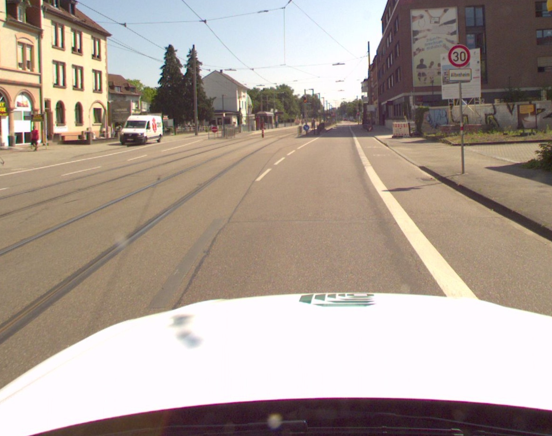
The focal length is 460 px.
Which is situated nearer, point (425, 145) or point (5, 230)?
point (5, 230)

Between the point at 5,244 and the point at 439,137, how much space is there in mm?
22827

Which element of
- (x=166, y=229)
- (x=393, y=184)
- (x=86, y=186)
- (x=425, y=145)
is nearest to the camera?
(x=166, y=229)

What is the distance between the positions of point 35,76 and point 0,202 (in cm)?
3137

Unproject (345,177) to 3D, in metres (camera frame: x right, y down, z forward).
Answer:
(1.94, -1.10, 12.54)

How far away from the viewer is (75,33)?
1698 inches

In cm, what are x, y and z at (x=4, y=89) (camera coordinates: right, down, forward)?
(-1922, -921, 3419)

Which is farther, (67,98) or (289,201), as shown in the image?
(67,98)

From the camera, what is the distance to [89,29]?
148ft

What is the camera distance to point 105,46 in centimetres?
4894

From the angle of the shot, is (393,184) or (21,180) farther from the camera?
(21,180)

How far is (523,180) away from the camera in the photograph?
960 centimetres

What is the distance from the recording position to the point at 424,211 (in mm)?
7648

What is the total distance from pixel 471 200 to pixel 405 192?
1.52m

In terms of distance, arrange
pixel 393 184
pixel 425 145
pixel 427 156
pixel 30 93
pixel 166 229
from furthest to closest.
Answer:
1. pixel 30 93
2. pixel 425 145
3. pixel 427 156
4. pixel 393 184
5. pixel 166 229

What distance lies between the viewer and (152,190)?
1138 cm

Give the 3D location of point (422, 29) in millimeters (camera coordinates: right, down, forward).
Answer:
(15859, -19739, 45224)

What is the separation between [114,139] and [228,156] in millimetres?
27910

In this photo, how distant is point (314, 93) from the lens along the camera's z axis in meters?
45.9

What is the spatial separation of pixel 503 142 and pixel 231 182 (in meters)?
13.9

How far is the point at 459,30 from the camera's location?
4428 cm

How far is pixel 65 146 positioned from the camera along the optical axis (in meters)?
38.9

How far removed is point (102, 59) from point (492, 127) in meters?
39.8
